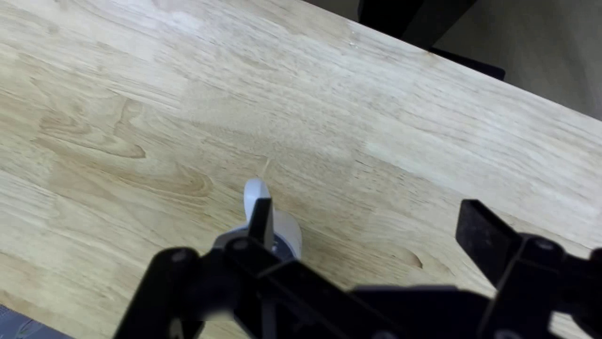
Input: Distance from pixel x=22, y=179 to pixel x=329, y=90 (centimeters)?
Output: 41.4
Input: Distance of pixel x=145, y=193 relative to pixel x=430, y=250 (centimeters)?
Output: 36.3
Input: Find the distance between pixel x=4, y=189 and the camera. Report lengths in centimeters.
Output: 45.4
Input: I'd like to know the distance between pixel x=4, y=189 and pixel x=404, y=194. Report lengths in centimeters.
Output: 51.6
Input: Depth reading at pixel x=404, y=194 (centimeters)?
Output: 41.8
